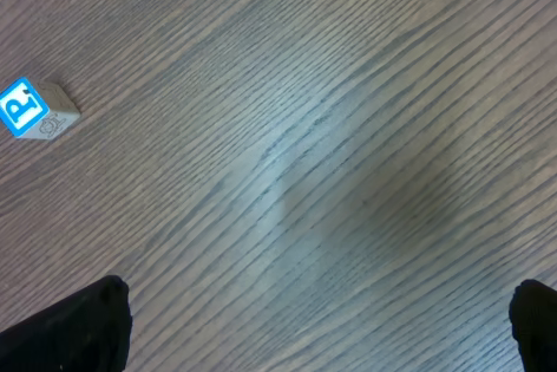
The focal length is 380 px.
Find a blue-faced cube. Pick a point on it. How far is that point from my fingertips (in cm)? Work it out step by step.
Where the fingertips would meet: pixel (328, 298), depth ~ 9.5 cm
Blue-faced cube: pixel (34, 110), depth ~ 24.9 cm
Ahead = object depth - fingertip depth = 24.9 - 9.5 = 15.4 cm
Right of the fingertips ~ -19.3 cm
Down from the fingertips ~ -6.6 cm
Total distance = sqrt(ahead**2 + right**2 + down**2) = sqrt(15.4**2 + (-19.3)**2 + (-6.6)**2) = 25.6 cm
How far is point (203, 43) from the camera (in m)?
0.272
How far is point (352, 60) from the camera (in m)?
0.266
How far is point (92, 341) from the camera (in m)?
0.079
